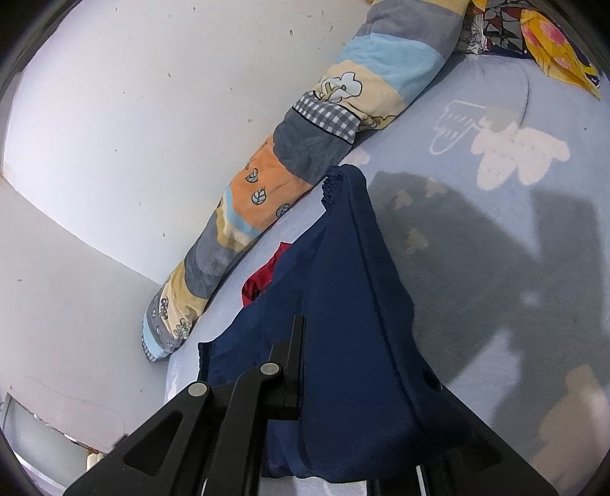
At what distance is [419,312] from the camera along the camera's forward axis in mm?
173

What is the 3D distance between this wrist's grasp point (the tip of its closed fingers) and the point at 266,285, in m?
0.268

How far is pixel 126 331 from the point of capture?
2.784 feet

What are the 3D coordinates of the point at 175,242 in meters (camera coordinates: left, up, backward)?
(0.699, 0.096, -1.080)

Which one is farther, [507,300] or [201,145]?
[201,145]

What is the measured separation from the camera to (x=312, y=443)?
0.080 metres

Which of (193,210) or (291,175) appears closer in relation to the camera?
(291,175)

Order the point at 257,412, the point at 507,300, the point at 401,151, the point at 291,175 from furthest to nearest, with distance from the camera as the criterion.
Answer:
the point at 291,175, the point at 401,151, the point at 507,300, the point at 257,412

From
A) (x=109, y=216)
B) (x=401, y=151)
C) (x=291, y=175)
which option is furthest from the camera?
(x=109, y=216)

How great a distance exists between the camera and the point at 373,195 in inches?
11.85

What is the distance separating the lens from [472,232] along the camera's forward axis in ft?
0.524

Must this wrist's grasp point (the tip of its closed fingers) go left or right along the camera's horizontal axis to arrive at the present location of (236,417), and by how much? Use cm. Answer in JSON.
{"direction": "left", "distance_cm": 2.2}

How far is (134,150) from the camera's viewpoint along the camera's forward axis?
2.388 feet

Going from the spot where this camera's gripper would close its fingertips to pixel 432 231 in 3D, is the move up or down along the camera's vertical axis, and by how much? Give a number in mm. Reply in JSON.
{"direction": "up", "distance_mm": 64}

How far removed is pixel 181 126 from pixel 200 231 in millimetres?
523

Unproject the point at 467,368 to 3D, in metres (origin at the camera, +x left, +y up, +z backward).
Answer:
(-0.102, -0.070, -0.117)

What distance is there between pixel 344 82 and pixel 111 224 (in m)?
1.227

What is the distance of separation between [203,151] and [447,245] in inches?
38.42

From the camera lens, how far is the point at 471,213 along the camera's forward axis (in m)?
0.167

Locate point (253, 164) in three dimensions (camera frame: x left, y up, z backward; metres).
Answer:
(0.136, 0.233, -0.522)

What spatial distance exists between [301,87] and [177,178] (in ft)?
2.148

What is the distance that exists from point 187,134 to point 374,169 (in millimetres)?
833

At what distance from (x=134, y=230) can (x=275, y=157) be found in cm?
96.7

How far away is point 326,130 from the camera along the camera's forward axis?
1.254ft

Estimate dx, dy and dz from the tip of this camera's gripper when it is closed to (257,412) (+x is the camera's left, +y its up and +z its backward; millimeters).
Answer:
(16, -8, 71)

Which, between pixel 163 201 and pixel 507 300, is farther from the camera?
pixel 163 201

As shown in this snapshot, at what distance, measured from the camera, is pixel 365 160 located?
36.8cm
